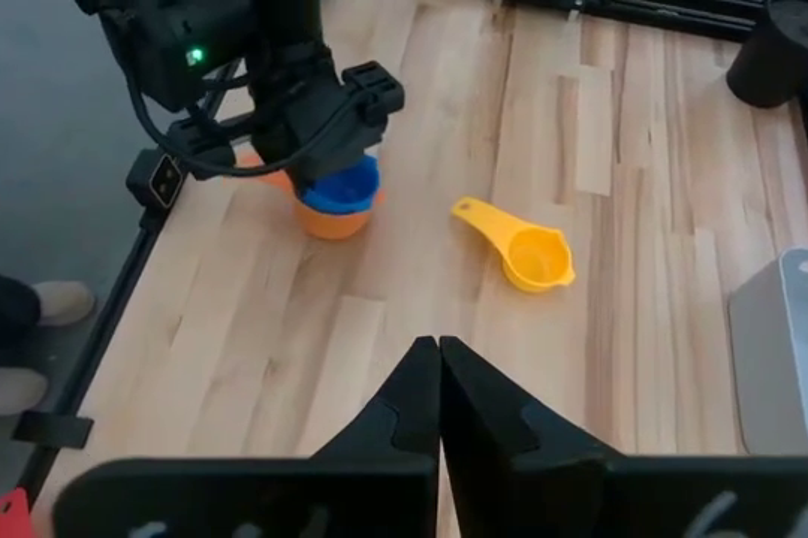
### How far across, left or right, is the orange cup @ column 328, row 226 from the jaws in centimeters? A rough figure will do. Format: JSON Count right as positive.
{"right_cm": -7}

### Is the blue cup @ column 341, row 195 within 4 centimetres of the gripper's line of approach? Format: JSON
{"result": false}

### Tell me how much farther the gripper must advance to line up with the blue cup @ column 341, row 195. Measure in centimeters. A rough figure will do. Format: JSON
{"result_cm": 36}

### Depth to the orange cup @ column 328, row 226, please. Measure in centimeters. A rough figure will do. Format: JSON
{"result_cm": 48}

